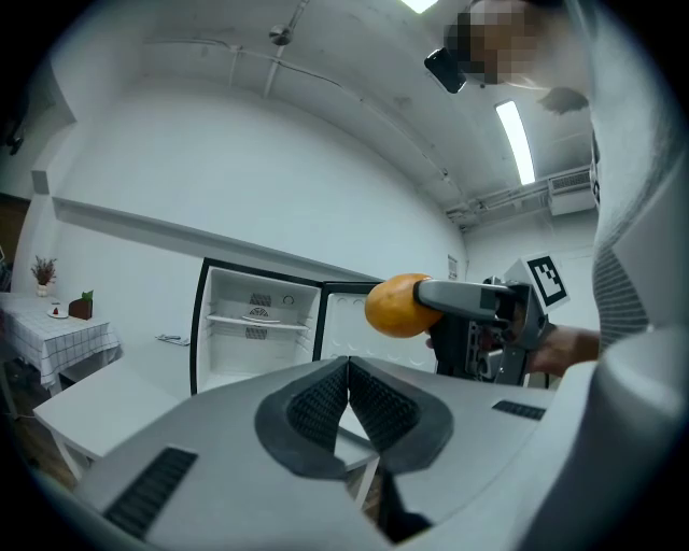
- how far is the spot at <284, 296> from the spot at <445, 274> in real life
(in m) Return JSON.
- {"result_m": 2.46}
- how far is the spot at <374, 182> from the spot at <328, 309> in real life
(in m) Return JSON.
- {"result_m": 1.73}
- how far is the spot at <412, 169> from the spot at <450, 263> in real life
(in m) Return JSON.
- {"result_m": 1.62}
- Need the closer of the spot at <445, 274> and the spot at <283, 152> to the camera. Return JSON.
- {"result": "spot at <283, 152>"}
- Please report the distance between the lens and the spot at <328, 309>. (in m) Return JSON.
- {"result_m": 0.52}
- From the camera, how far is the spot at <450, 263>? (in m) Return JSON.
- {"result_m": 2.47}
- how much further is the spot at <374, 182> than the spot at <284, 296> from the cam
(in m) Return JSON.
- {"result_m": 0.99}
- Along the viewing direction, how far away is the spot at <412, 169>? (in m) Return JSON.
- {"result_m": 1.98}
